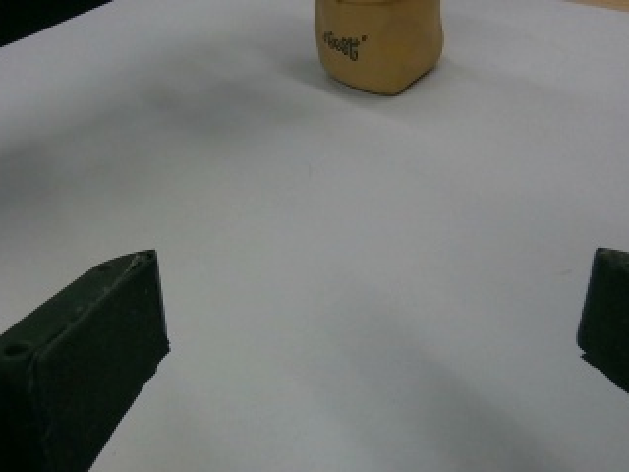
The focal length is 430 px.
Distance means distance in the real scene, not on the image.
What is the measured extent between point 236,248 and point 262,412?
83 mm

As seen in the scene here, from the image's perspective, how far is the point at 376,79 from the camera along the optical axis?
0.870 feet

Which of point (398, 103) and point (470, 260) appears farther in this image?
point (398, 103)

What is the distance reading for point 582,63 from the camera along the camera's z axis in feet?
0.846

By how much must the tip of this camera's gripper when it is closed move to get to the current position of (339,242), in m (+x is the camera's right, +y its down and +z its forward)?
(-0.002, -0.003, 0.090)

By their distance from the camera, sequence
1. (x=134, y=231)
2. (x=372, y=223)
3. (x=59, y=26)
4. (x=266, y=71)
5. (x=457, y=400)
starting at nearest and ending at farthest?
(x=457, y=400) → (x=372, y=223) → (x=134, y=231) → (x=266, y=71) → (x=59, y=26)

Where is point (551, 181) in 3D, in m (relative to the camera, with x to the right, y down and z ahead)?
(0.114, -0.026, 0.199)

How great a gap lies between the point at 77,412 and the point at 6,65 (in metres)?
0.517

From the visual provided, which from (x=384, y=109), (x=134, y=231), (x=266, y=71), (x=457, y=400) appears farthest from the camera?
(x=266, y=71)

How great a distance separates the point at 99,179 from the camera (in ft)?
0.910

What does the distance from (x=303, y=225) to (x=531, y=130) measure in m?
0.134

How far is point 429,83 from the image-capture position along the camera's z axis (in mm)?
276

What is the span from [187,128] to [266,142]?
0.066 m

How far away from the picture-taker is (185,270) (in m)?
0.210

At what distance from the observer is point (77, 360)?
64 mm

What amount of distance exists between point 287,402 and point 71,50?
45.0 cm

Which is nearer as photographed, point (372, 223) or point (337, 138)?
point (372, 223)

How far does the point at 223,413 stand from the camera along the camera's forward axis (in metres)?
0.158

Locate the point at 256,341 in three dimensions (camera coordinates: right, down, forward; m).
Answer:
(-0.023, 0.043, 0.176)

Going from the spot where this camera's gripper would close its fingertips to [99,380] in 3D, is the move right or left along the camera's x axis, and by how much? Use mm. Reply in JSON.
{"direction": "left", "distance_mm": 47}

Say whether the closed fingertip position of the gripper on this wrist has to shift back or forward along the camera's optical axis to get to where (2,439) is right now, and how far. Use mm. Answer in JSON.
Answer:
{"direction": "back", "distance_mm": 54}

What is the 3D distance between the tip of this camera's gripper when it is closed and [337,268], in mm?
81

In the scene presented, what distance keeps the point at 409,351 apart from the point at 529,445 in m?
0.048

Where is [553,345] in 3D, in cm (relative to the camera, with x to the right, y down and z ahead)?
(8.6, 3.9, 14.9)

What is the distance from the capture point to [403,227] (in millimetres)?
200

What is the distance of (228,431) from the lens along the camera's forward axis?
0.504 ft
